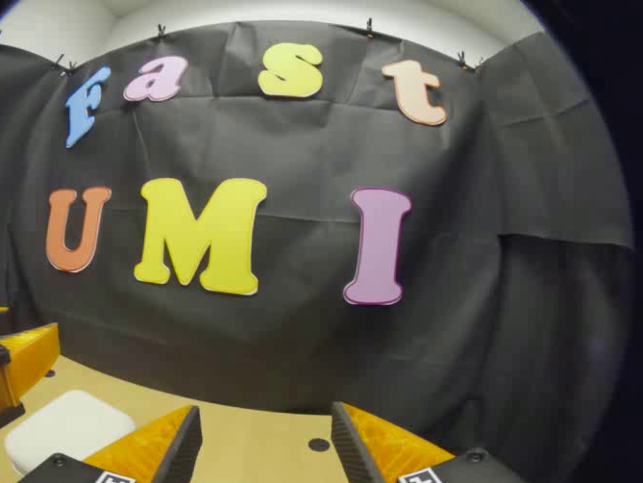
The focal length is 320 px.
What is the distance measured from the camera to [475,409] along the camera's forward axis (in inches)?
31.43

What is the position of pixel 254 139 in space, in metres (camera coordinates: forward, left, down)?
(0.785, 0.163, -0.309)

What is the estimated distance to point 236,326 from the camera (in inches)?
29.98

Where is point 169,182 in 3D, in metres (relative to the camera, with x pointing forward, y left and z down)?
(0.783, 0.401, -0.200)

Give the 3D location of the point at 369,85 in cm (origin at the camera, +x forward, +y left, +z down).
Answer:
(81.3, -15.8, -51.9)

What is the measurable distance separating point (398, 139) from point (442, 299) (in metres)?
0.492

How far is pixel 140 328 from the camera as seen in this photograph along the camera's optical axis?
2.484 feet

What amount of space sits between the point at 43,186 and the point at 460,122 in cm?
138.8

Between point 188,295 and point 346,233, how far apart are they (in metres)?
0.444

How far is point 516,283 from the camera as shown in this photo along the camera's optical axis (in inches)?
32.39

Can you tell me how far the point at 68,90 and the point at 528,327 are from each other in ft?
6.234

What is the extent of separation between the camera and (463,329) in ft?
2.576

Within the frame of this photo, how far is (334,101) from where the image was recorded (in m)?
0.806

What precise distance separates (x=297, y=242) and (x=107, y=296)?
0.593 m

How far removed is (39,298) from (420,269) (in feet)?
4.025

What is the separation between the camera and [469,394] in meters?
0.800

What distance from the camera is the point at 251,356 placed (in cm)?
76.1

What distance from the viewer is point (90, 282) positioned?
0.766 m
